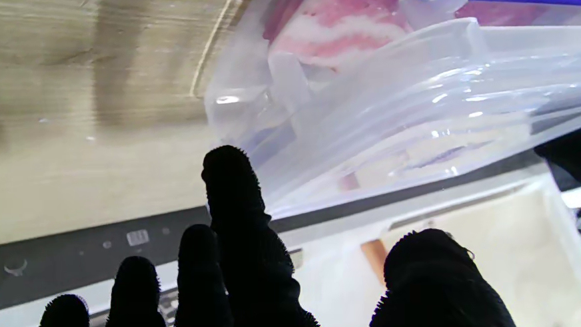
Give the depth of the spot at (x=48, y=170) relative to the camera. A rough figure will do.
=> About 9 in.
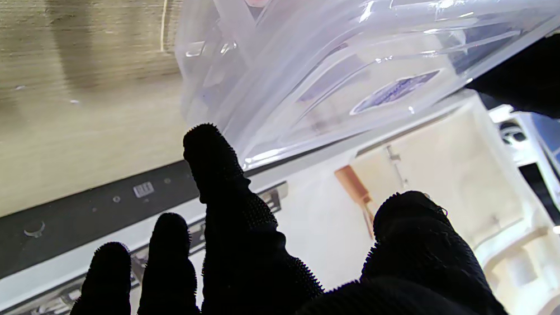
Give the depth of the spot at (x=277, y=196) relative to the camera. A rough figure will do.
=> About 22 in.
